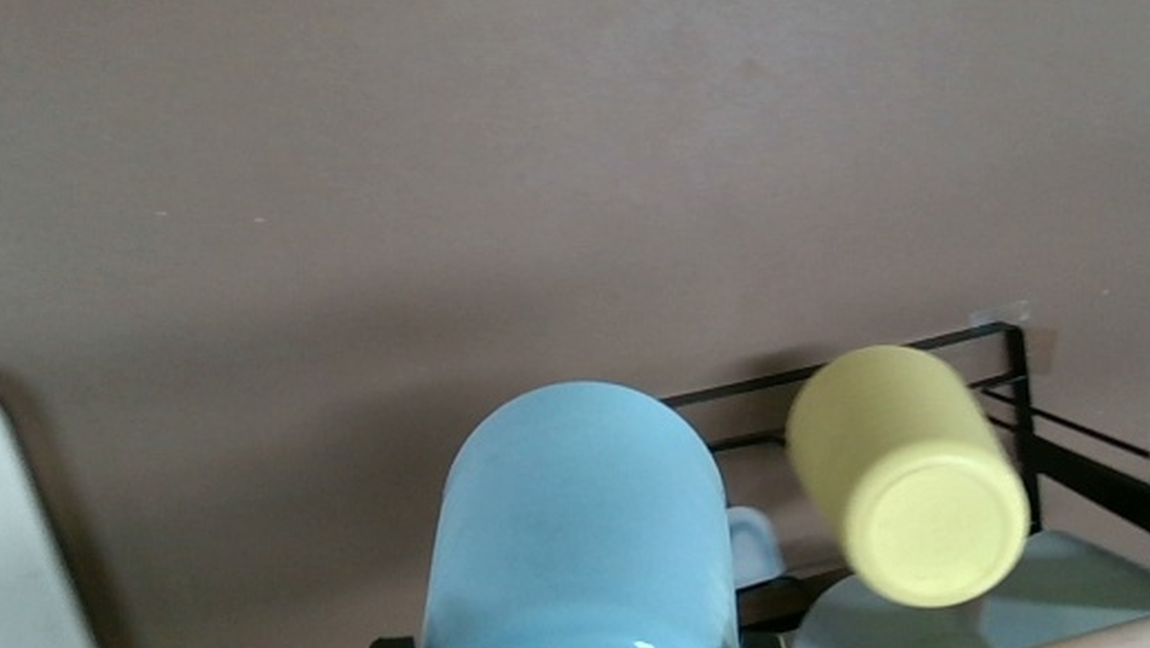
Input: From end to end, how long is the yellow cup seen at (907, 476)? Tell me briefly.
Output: I'd put the yellow cup seen at (907, 476) at 9.5 cm.
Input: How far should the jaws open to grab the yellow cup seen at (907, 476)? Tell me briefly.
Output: My estimate is 6.3 cm.
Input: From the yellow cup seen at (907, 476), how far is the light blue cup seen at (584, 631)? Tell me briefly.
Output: Approximately 15.8 cm.
